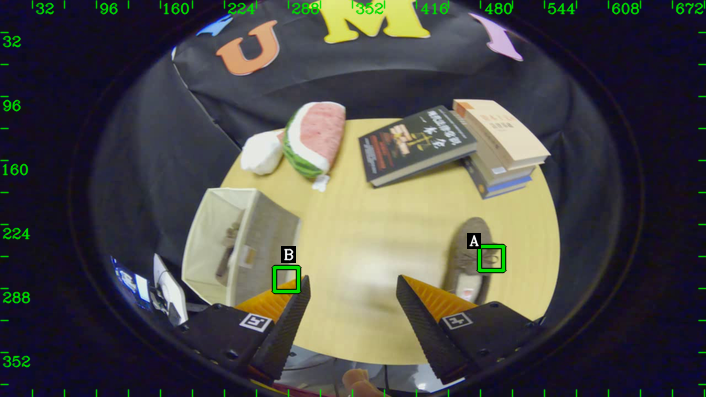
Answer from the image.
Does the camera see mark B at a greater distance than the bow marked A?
Yes.
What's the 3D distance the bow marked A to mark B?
397 mm.
